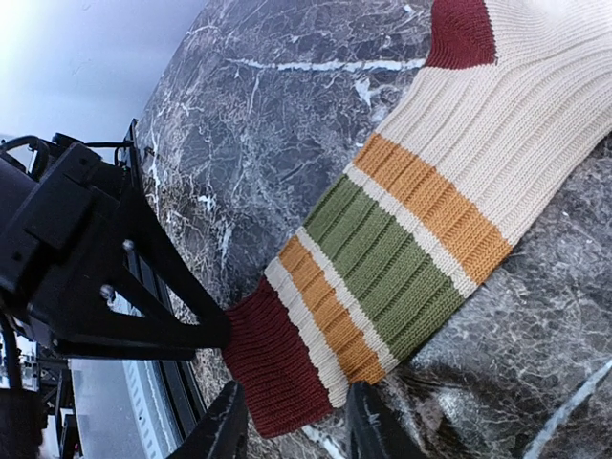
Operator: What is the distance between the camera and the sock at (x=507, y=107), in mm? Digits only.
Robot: 90
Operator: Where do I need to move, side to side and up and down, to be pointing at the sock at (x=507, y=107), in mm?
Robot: 71 right, then 86 up
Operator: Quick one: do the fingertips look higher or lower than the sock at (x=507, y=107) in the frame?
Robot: lower
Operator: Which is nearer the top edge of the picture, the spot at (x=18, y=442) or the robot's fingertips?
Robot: the robot's fingertips
